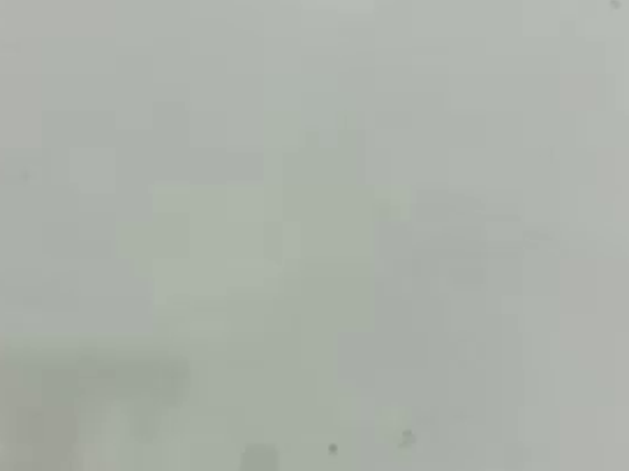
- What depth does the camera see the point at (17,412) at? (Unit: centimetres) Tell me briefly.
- Close to 23.4 centimetres.
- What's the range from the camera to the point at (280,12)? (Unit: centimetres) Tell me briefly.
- Estimated at 29.4 centimetres.
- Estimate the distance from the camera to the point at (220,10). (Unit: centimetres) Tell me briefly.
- Its depth is about 28.7 centimetres.
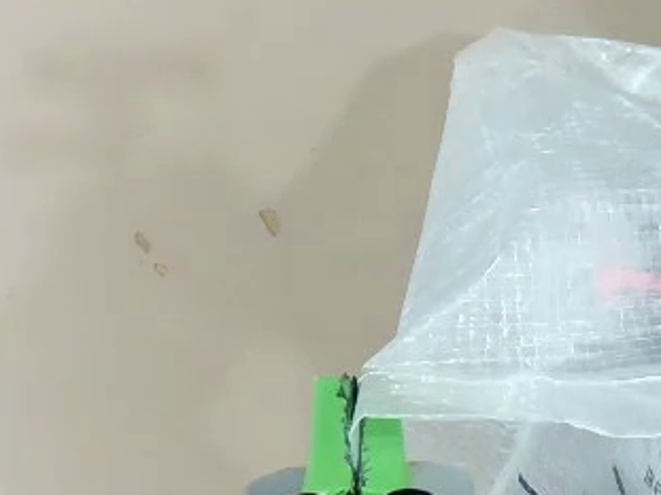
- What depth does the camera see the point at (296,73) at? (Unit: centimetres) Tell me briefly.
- Close to 32.6 centimetres.
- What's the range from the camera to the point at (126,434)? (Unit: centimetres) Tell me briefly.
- Estimated at 35.8 centimetres.
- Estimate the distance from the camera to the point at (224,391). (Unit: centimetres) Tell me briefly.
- Its depth is about 35.3 centimetres.
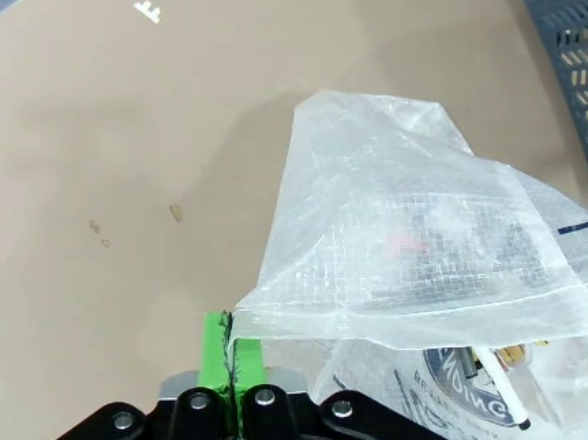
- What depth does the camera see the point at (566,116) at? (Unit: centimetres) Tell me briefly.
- Close to 36.3 centimetres.
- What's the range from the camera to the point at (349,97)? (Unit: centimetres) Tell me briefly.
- Estimated at 32.1 centimetres.
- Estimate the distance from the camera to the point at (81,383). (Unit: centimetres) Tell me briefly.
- Its depth is about 33.9 centimetres.
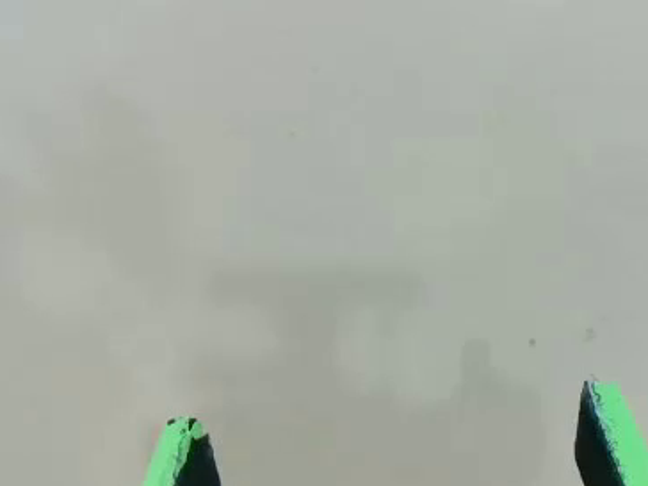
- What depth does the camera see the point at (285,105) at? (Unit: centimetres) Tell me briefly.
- Close to 26.6 centimetres.
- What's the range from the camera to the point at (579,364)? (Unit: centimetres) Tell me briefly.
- Estimated at 25.5 centimetres.
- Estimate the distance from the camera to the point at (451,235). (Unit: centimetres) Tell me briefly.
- Its depth is about 26.1 centimetres.
